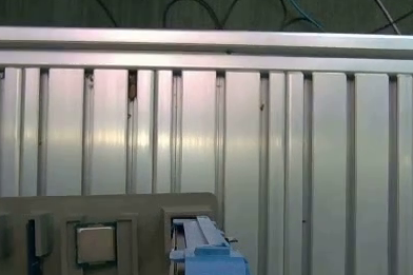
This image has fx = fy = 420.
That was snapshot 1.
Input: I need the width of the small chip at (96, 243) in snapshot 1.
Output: 3.3 cm
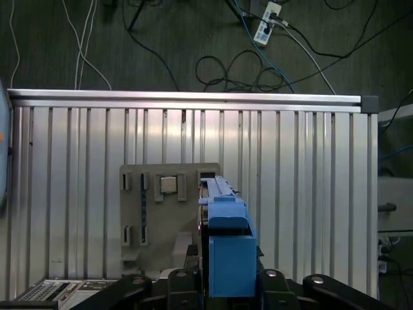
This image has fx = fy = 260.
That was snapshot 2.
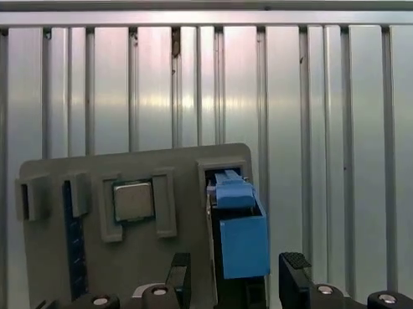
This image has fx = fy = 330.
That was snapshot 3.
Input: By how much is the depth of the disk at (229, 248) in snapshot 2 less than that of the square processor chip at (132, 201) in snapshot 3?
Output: 17.4 cm
